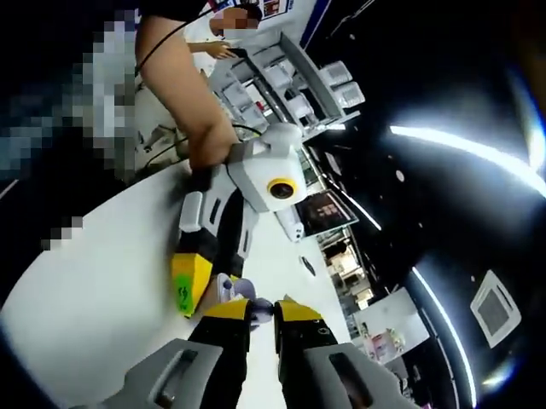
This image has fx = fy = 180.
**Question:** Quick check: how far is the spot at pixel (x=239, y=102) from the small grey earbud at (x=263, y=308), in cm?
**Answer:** 215.1 centimetres

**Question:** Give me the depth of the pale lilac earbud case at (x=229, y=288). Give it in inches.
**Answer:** 5.4 inches

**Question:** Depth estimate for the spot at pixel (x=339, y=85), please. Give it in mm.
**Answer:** 1691 millimetres

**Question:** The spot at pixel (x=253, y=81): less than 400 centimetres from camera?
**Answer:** yes

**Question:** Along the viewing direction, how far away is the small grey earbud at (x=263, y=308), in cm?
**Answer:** 11.3 centimetres

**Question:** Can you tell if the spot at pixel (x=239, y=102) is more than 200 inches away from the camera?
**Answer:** no

